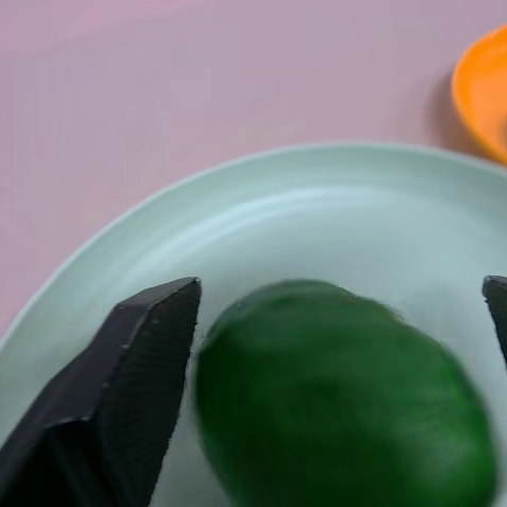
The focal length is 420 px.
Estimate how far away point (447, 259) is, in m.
0.149
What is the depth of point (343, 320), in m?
0.088
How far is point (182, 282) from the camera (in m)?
0.095
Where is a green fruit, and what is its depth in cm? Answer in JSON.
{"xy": [342, 406], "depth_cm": 7.5}
